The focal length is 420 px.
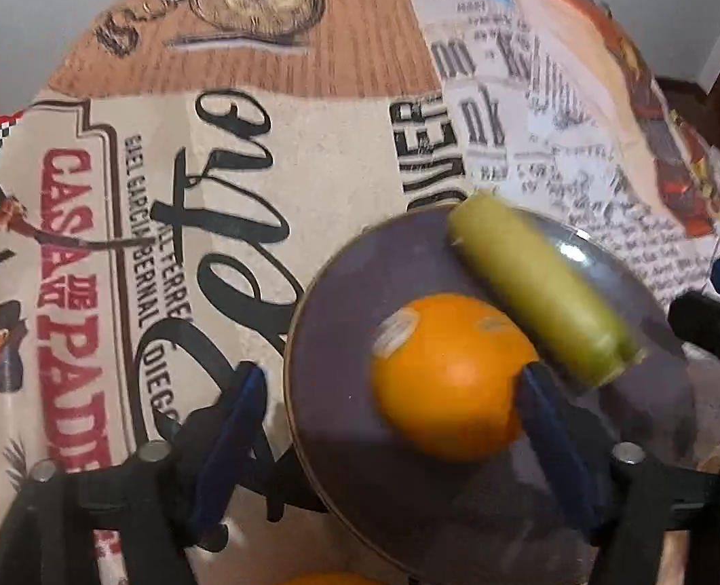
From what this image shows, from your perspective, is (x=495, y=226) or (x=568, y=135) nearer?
(x=495, y=226)

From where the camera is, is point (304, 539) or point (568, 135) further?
point (568, 135)

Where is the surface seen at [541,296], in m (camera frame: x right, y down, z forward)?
(0.075, 0.003, 0.162)

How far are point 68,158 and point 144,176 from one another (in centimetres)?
6.6

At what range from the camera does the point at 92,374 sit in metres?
0.175

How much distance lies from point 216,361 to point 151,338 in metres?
0.036

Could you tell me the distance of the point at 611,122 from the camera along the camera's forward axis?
26.5 cm

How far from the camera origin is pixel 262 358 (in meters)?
0.183

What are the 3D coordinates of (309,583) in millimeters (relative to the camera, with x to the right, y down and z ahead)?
(-18, 94, 110)

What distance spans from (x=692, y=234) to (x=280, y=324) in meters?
0.278

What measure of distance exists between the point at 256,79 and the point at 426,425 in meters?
0.266

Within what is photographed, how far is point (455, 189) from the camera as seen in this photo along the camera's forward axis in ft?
0.790

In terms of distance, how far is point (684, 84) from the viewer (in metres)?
1.377

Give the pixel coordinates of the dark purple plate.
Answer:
(338, 431)

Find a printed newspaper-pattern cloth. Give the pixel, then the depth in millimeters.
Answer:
(269, 93), 272 millimeters

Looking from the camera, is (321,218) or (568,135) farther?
(568,135)

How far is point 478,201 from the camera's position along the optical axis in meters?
0.185

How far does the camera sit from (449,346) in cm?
12.8

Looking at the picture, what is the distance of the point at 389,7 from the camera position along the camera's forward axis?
1.095 ft

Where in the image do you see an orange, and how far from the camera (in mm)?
[449, 374], 124 mm
